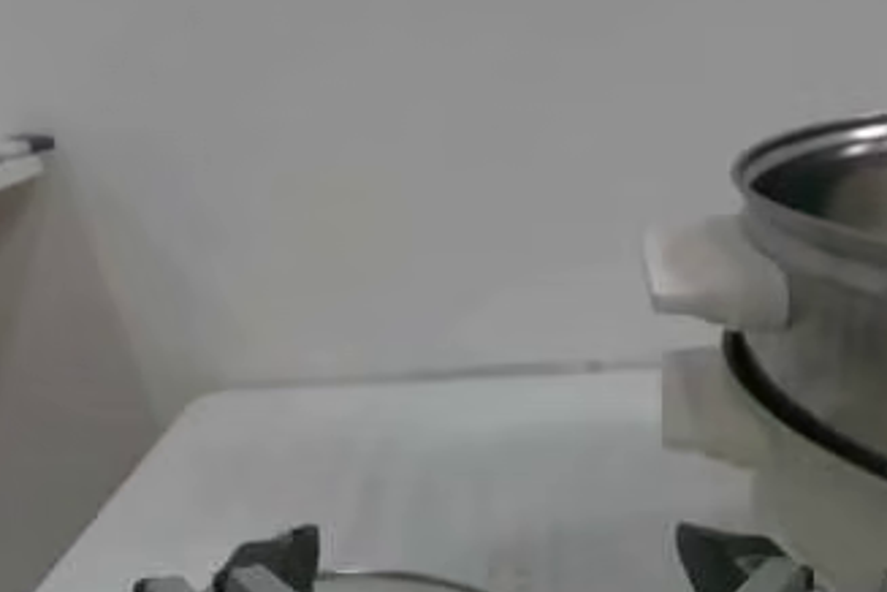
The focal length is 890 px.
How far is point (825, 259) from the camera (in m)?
0.269
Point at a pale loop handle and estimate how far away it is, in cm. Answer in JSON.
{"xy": [720, 283], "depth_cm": 30.3}
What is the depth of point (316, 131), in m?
0.671
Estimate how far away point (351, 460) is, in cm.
61.6
